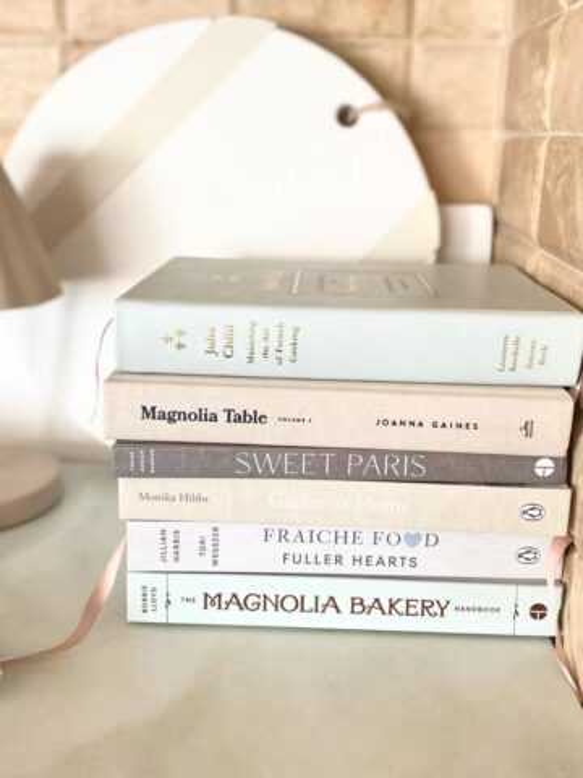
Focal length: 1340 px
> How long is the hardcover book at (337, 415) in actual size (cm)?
25.9 centimeters.
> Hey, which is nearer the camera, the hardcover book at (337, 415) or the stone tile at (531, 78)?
The hardcover book.
